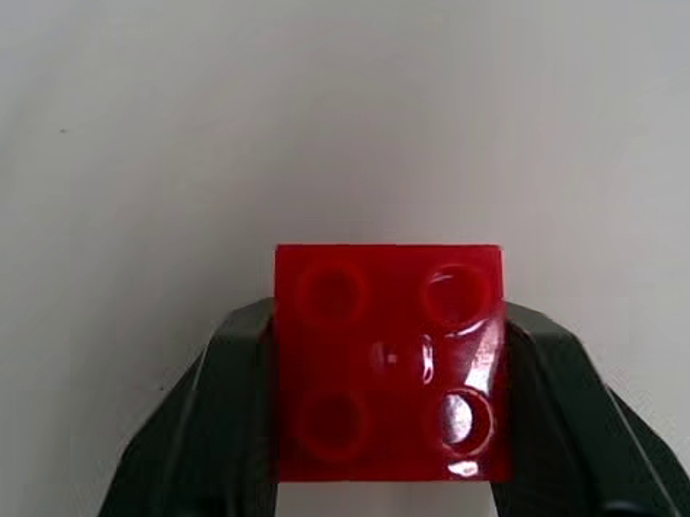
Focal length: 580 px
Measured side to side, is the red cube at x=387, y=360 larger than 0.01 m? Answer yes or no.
Yes
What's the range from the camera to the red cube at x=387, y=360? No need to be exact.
8 cm
